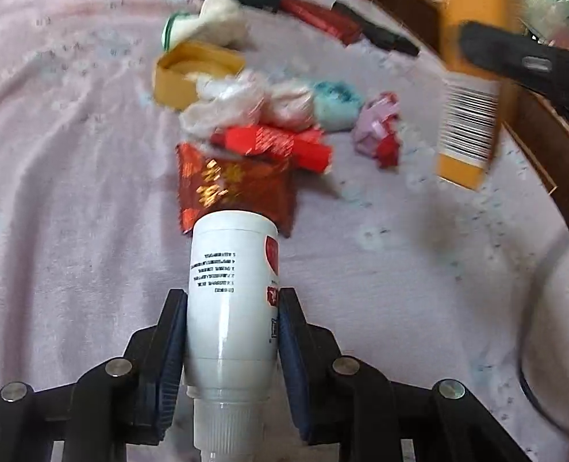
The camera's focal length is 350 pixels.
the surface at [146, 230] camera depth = 0.187 m
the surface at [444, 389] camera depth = 0.072 m
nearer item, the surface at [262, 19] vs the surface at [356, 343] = The surface at [356, 343]
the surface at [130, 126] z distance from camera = 0.227 m
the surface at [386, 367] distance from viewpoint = 0.193 m
